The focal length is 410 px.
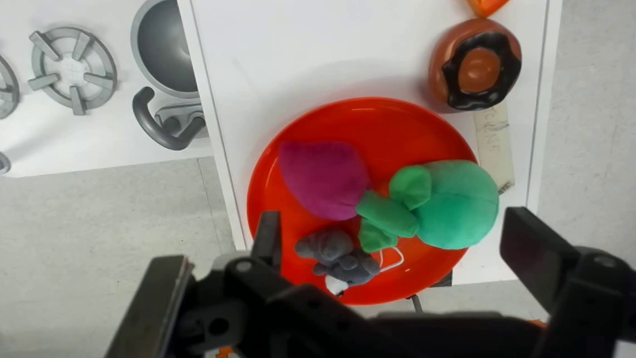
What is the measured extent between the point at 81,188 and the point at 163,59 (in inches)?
31.85

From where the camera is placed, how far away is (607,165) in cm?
125.3

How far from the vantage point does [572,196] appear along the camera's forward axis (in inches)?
51.01

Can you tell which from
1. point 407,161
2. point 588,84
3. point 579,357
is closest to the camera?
point 579,357

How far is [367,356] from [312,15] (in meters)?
0.26

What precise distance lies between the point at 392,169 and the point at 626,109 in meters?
1.22

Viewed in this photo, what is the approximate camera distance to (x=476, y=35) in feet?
0.86

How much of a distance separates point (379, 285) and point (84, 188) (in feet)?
3.94

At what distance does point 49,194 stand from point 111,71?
0.83 metres

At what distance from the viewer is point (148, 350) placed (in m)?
0.08

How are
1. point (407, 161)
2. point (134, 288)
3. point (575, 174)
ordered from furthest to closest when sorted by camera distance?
1. point (134, 288)
2. point (575, 174)
3. point (407, 161)

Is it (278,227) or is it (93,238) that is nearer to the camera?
(278,227)

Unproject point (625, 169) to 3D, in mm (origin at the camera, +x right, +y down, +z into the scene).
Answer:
(955, -31, 1258)

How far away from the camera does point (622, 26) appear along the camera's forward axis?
1097mm

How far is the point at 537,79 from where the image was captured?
299mm

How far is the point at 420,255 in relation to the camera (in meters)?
0.36

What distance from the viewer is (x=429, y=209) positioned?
0.921 ft

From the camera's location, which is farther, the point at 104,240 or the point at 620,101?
the point at 104,240

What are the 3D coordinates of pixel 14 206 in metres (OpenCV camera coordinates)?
(-0.965, 0.087, 1.299)

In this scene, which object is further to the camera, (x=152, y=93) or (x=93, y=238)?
(x=93, y=238)

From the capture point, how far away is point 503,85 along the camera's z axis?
0.27 m

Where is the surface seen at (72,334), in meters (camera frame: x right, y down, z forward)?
(-0.929, 0.588, 1.542)

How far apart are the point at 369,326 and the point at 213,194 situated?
47.88 inches
